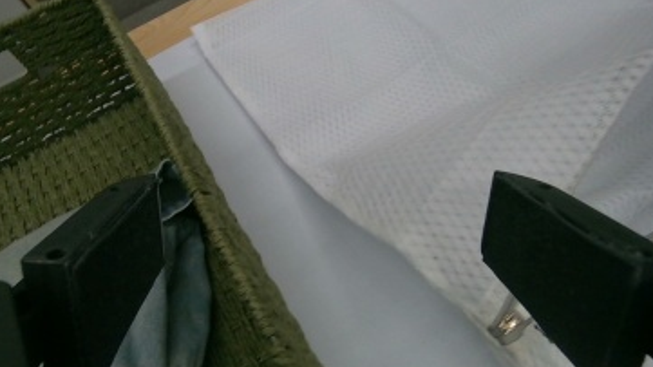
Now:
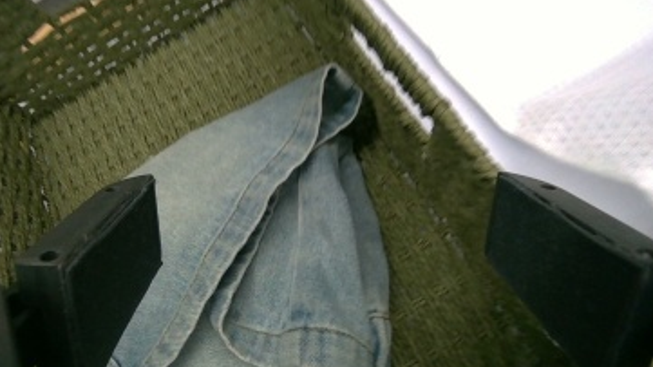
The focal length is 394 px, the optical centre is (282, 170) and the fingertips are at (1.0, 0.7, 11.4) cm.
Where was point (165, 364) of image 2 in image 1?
out of view
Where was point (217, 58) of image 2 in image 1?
[101, 152]
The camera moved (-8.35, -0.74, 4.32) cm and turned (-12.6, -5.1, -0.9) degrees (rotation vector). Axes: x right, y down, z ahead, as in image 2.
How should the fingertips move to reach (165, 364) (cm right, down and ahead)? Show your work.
In image 1: out of view, so can't triangulate
Estimated depth: about 19.2 cm
Right of the camera = (x - centre x) * depth / focal length = (165 - 282) * 19.2 / 394 = -5.7 cm
Down from the camera = (y - centre y) * depth / focal length = (364 - 170) * 19.2 / 394 = 9.5 cm
From the fingertips = (right, down, depth) - fingertips = (-5.7, 9.5, 19.2) - (1.0, 0.7, 11.4) = (-6.7, 8.8, 7.8) cm
Between the fingers? no
